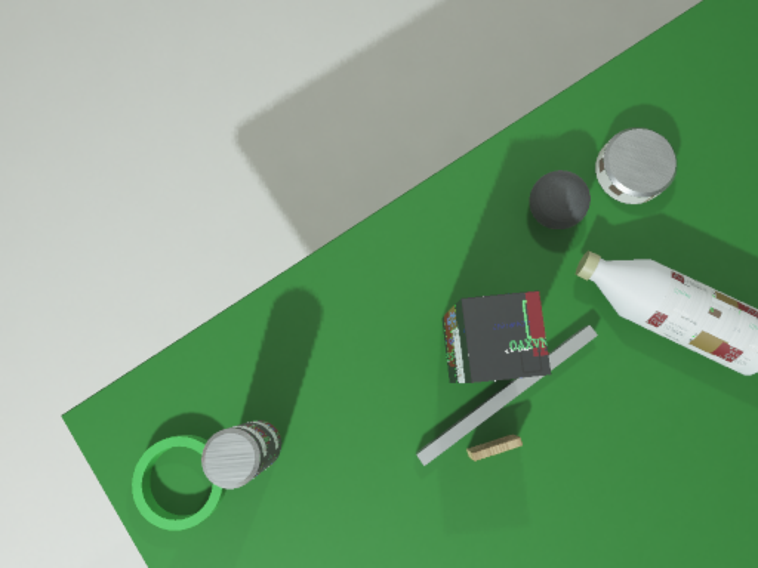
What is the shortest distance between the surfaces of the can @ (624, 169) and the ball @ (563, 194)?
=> 3 centimeters
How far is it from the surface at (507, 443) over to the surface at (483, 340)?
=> 17 centimeters
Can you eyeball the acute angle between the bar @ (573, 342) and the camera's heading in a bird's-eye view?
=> 53°
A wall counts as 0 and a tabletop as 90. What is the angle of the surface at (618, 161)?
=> 90°
